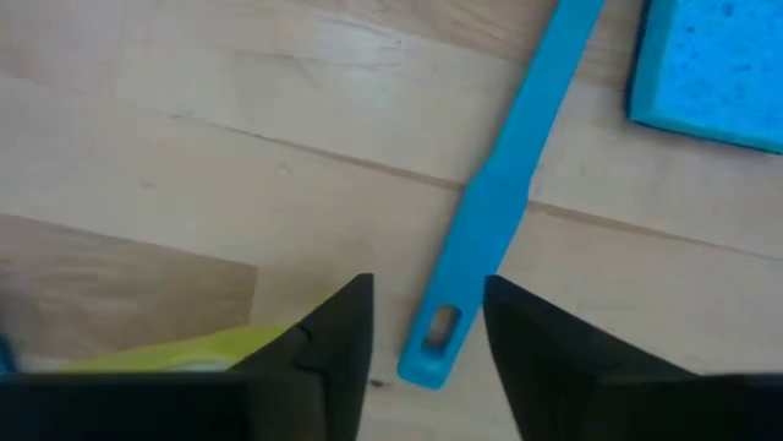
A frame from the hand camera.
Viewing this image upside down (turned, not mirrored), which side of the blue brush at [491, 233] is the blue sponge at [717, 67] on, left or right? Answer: Left.
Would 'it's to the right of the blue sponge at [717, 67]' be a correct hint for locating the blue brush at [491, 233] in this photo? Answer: No.
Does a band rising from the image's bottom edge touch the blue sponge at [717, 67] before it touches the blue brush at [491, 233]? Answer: No.
